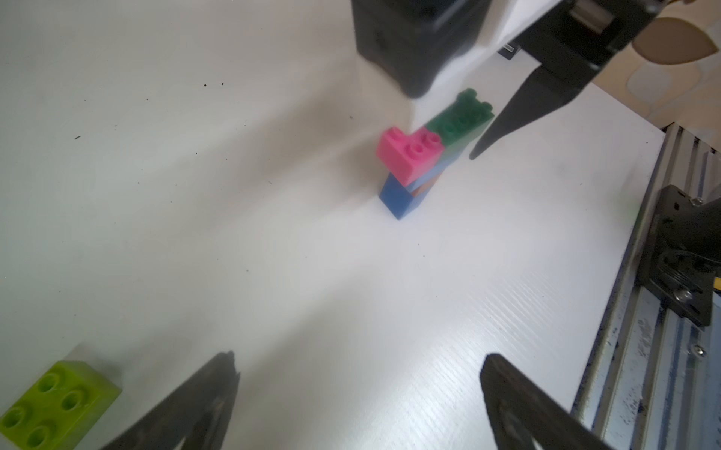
<question>How far sideways must you move the gripper to be aligned with the pink block at pixel (409, 168)?
(a) left: 3 centimetres
(b) right: 3 centimetres</question>
<answer>(b) right: 3 centimetres</answer>
<question>Tell me how much farther the gripper must advance to line up with the pink block at pixel (409, 168).
(a) 17 centimetres
(b) 10 centimetres
(c) 50 centimetres
(d) 29 centimetres</question>
<answer>(b) 10 centimetres</answer>
